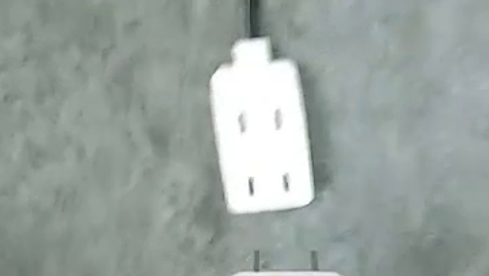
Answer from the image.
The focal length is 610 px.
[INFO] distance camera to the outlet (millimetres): 205
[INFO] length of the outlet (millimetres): 57
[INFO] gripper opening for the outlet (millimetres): 31
